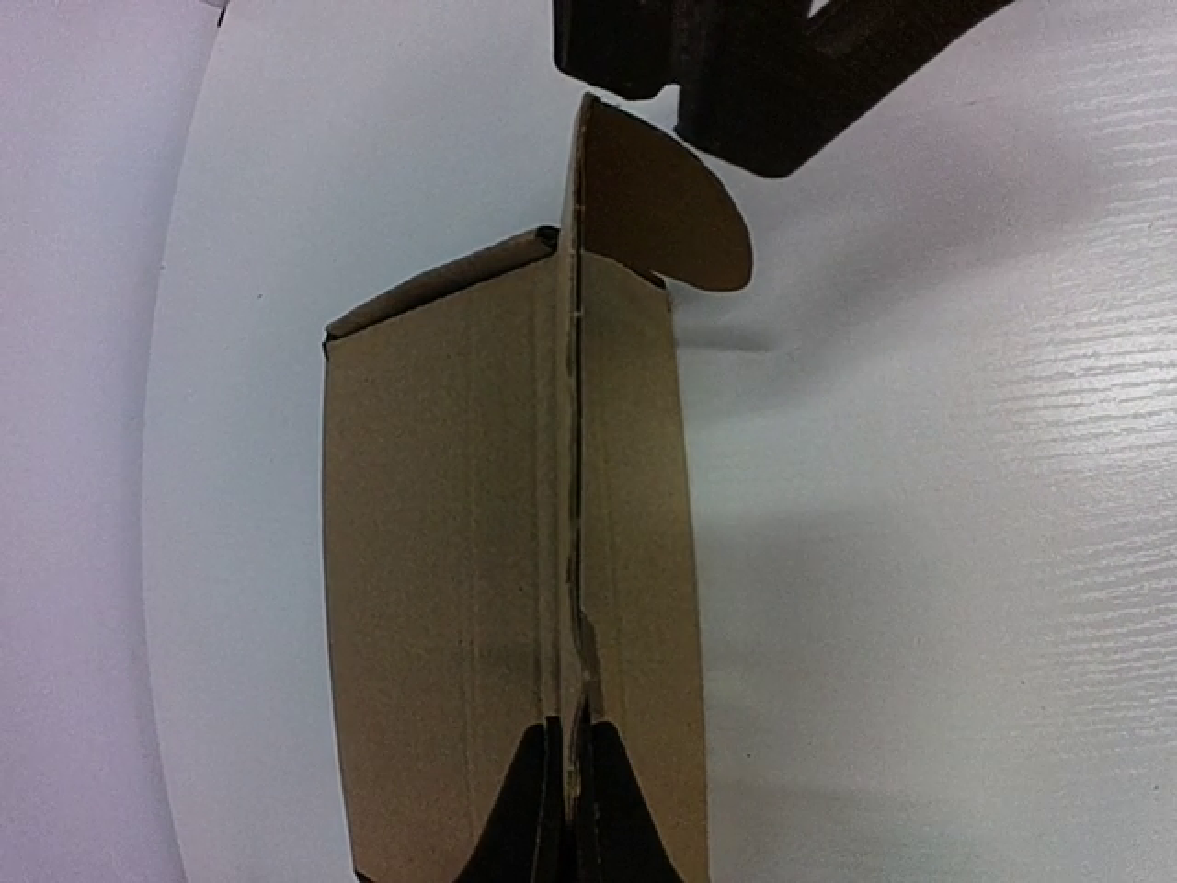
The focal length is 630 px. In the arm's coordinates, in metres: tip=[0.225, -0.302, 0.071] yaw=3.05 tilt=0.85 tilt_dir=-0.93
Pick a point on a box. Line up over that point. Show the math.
Box: at (508, 547)
Going straight down, the gripper lands at: (737, 671)
Error right in the picture ≈ -0.028 m
Error up in the picture ≈ 0.034 m
Picture right, in the arm's axes = (cos(yaw), sin(yaw)) = (cos(3.05), sin(3.05)) = (-0.996, 0.091)
Picture up, in the arm's axes = (-sin(yaw), cos(yaw)) = (-0.091, -0.996)
Move = error right × picture right + error up × picture up = -0.028 × (-0.996, 0.091) + 0.034 × (-0.091, -0.996) = (0.025, -0.036) m
Target = tip + move = (0.225, -0.302) + (0.025, -0.036) = (0.250, -0.338) m
Length of the move = √(0.025² + (-0.036)²) = 0.044 m
Lined up already (within 0.02 m)? 0.044 ≥ 0.02, so no
